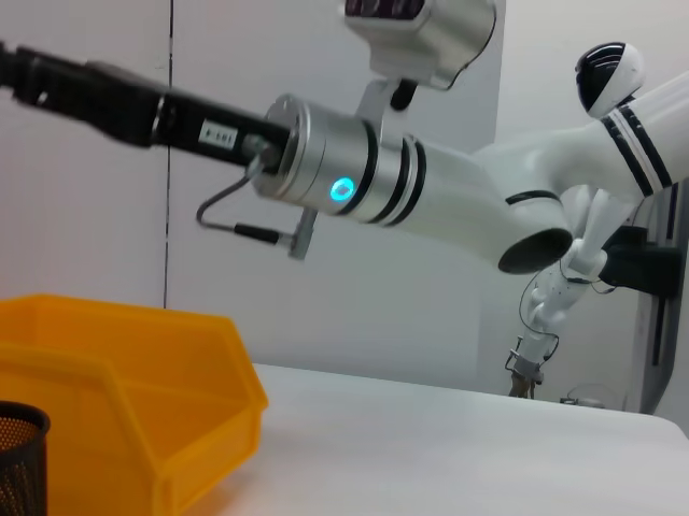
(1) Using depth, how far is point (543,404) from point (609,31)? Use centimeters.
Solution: 186.5
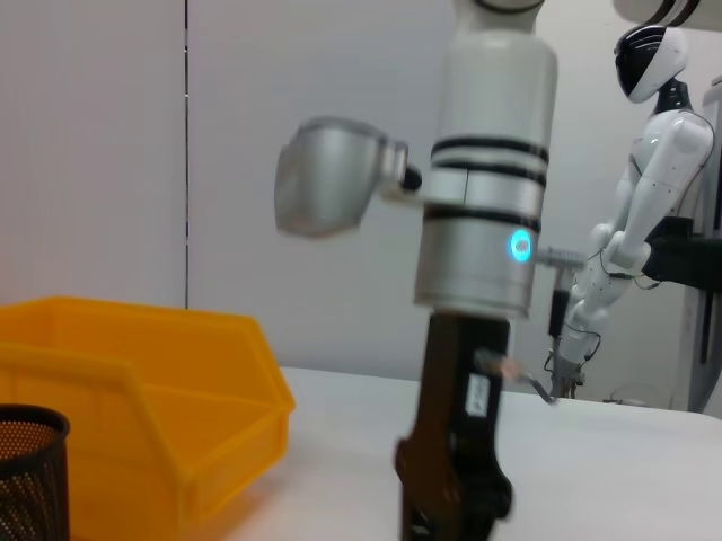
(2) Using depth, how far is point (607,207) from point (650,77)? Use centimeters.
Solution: 44.8
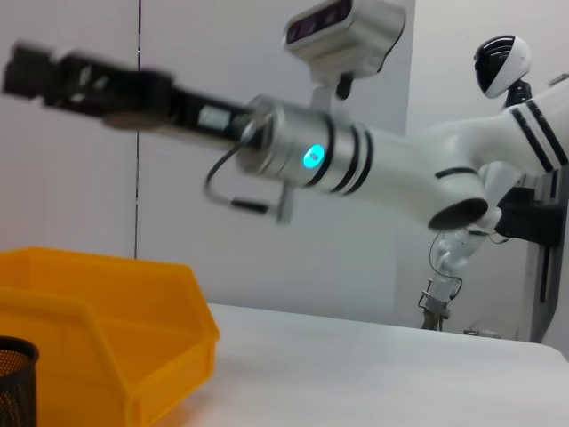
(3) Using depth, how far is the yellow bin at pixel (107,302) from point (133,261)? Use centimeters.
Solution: 4.8
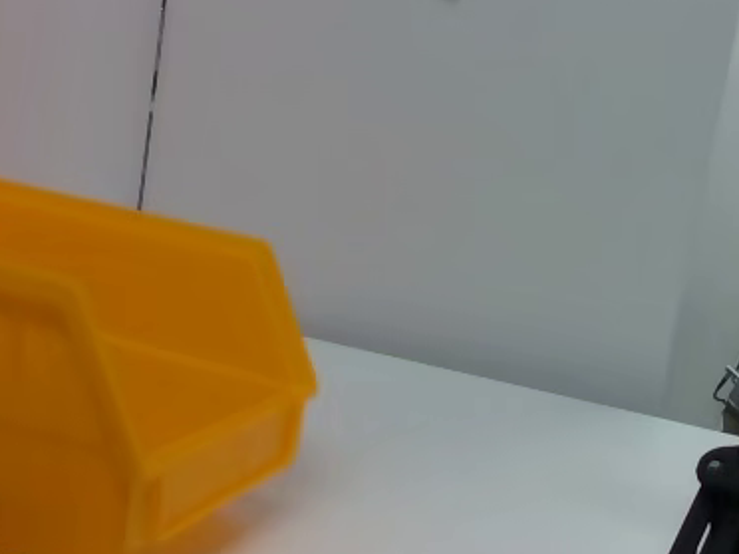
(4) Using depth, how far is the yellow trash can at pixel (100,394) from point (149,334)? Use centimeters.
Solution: 13.8
